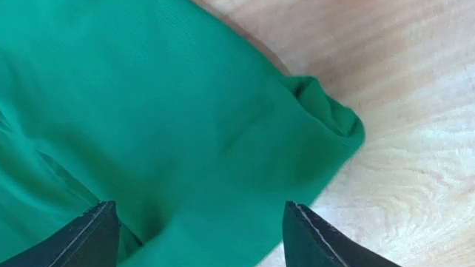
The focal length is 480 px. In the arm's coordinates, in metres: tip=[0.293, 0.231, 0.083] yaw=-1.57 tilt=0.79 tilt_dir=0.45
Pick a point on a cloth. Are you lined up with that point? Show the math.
Cloth: pixel (21, 87)
Spot straight below the gripper: (254, 180)
Gap right in the picture ≈ -0.125 m
Gap up in the picture ≈ 0.038 m
Picture right, in the arm's axes = (cos(yaw), sin(yaw)) = (cos(-1.57), sin(-1.57)) = (0.001, -1.000)
Picture up, in the arm's axes = (-sin(yaw), cos(yaw)) = (1.000, 0.001)
Move = gap right × picture right + gap up × picture up = -0.125 × (0.001, -1.000) + 0.038 × (1.000, 0.001) = (0.038, 0.125) m
Goal = tip + move = (0.293, 0.231) + (0.038, 0.125) = (0.331, 0.356) m
Length of the move = √(0.038² + 0.125²) = 0.131 m
Lined up (within 0.02 m)? 0.131 ≥ 0.02, so no
